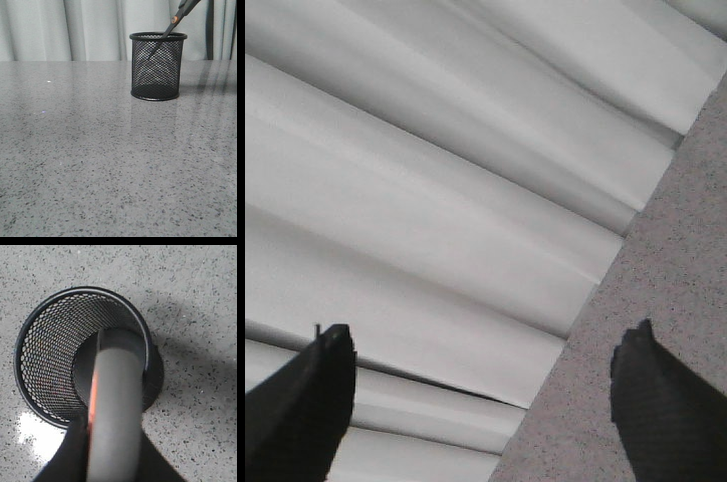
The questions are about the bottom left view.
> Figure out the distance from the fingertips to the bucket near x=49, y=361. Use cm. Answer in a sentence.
The Euclidean distance from the gripper fingertips to the bucket near x=49, y=361 is 15.1 centimetres.
